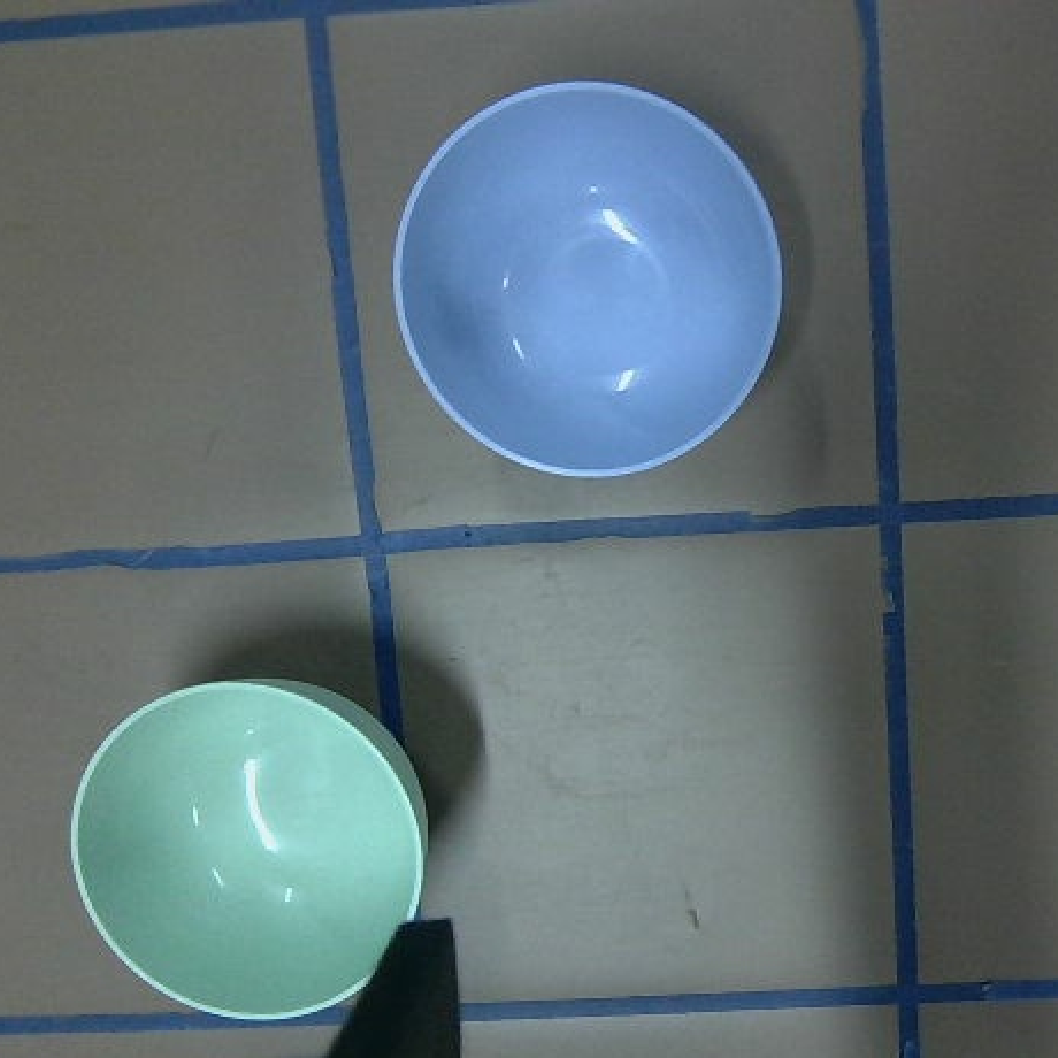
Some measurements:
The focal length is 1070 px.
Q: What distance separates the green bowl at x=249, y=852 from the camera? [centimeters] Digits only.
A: 50.9
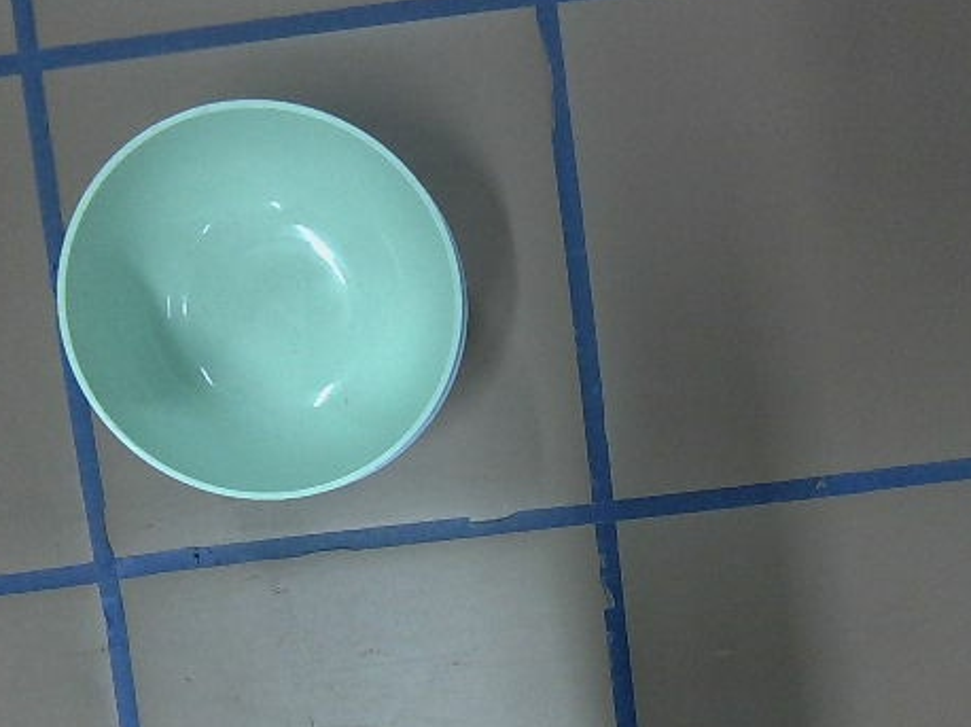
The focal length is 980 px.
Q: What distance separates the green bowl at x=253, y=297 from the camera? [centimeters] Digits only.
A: 44.5
